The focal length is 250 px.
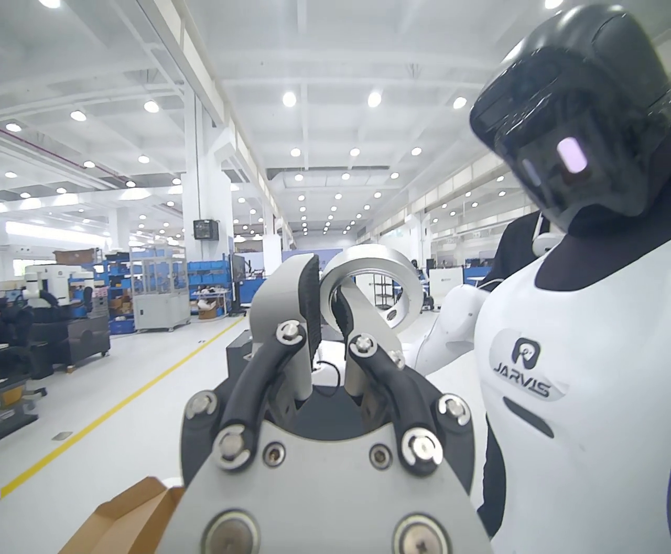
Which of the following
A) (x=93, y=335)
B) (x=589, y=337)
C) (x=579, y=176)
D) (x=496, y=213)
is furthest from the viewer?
(x=496, y=213)

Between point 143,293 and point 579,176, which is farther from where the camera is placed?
point 143,293

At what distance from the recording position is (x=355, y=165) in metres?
7.49

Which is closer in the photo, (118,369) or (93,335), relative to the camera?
(118,369)

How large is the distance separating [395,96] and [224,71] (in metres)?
3.40

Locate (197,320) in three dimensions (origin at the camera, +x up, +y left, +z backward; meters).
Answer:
(-1.121, 3.650, -7.018)

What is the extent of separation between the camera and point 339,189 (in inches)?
327.59

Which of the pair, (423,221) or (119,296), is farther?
(423,221)

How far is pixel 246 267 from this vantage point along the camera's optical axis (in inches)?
326.23

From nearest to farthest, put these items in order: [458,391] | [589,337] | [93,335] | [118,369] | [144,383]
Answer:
[589,337] → [458,391] → [144,383] → [118,369] → [93,335]

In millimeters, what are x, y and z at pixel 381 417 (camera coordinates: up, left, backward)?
(-43, -17, -78)

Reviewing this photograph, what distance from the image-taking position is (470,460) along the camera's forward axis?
6.3 centimetres

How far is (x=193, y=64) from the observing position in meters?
3.66

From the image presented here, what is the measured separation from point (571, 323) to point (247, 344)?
1255 mm

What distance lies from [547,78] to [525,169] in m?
0.10

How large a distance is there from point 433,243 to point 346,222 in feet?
9.91

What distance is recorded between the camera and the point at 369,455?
0.198 feet

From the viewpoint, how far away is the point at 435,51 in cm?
405.0

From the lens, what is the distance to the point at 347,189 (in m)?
8.30

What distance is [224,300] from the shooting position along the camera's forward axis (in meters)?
7.34

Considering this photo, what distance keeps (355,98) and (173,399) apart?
6.11 metres

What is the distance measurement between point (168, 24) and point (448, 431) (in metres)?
4.78

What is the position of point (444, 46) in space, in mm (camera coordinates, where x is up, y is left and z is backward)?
(3940, -1979, -3954)
